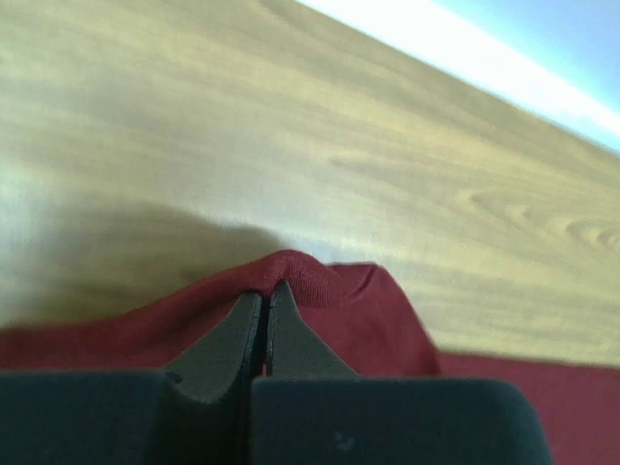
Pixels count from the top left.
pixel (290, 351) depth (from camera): 3.4 inches
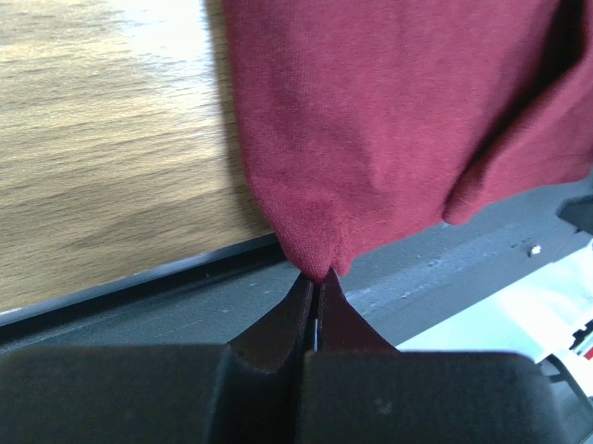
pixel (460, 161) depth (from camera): 6.3 inches
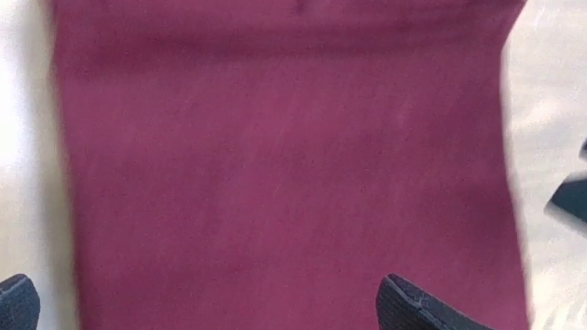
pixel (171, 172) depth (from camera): 9.9 inches
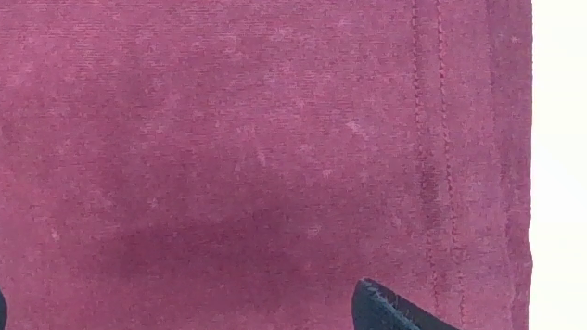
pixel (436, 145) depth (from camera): 7.3 inches
